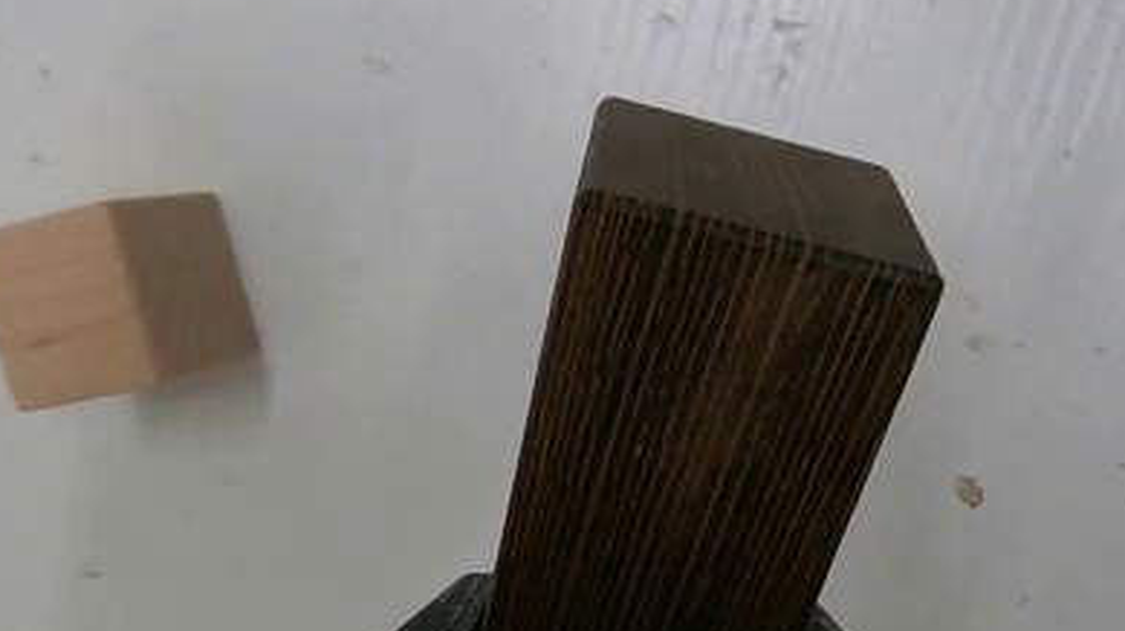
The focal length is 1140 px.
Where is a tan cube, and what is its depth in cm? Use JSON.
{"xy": [105, 296], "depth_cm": 17.7}
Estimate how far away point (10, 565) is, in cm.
23.2
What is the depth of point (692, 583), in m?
0.105
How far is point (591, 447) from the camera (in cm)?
9.7
